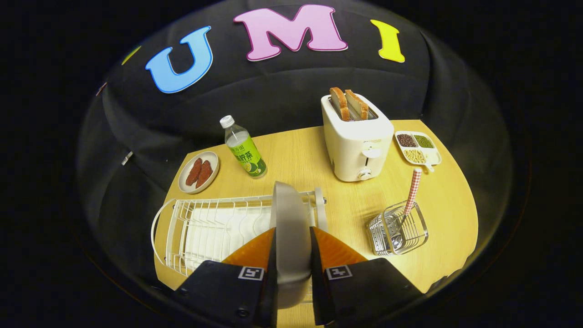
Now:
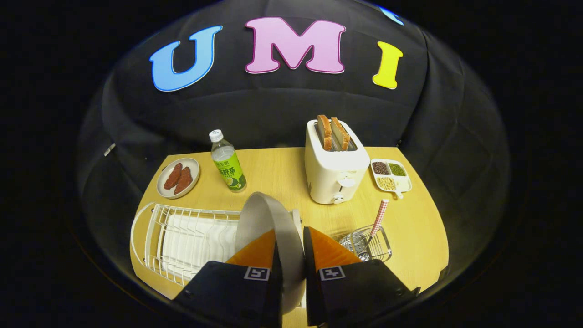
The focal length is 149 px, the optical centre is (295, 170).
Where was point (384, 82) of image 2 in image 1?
[391, 56]
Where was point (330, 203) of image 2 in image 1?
[357, 180]
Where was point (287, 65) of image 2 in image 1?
[288, 48]
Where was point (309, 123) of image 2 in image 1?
[323, 98]
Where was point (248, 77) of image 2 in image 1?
[252, 65]
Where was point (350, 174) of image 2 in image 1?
[374, 143]
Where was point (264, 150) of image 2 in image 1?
[283, 134]
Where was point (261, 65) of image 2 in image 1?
[262, 52]
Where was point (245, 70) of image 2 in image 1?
[247, 59]
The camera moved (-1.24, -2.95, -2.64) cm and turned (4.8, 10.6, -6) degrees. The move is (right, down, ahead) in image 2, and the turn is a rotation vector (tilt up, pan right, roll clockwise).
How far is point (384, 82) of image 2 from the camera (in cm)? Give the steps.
Same point in image 1: (391, 56)
Lens distortion: too large to triangulate
Depth by eye ≈ 45.5 cm
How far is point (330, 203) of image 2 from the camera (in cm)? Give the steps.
Same point in image 1: (357, 180)
Lens distortion: too large to triangulate
Depth by eye ≈ 37.1 cm
